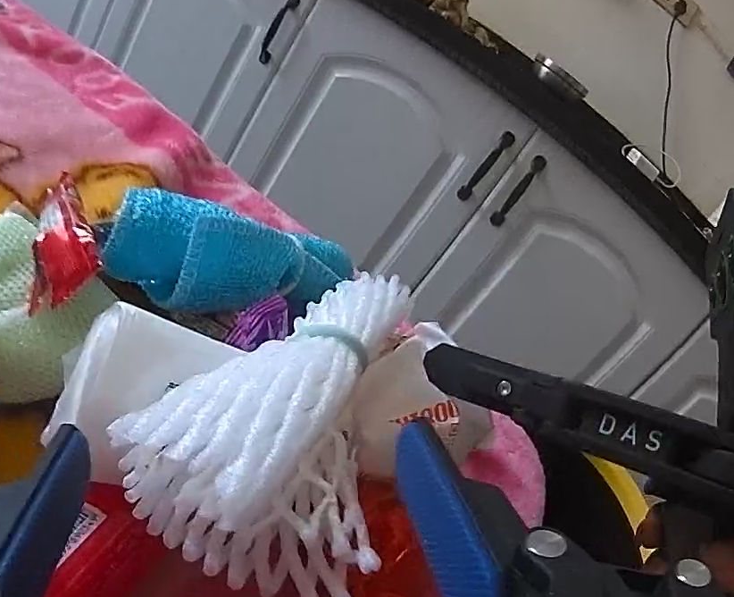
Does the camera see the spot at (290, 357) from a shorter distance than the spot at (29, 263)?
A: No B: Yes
B
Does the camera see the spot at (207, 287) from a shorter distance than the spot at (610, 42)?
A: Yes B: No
A
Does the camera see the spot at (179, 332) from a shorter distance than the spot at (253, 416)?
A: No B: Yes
A
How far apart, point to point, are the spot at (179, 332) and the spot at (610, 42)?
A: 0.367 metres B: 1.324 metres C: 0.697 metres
B
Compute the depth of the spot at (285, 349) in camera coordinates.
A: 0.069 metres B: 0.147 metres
B
